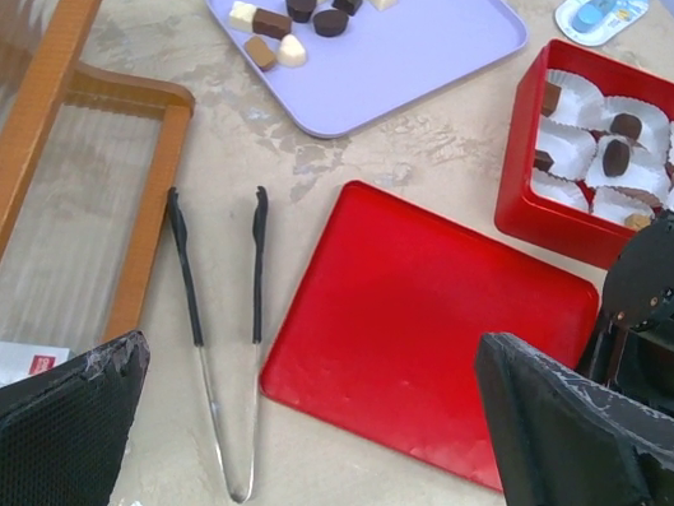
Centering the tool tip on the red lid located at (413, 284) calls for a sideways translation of 5.9 cm to the right.
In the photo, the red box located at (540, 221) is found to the right of the gripper.
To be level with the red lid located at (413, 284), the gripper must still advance 20.9 cm.
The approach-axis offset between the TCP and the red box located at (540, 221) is 25.4 cm.
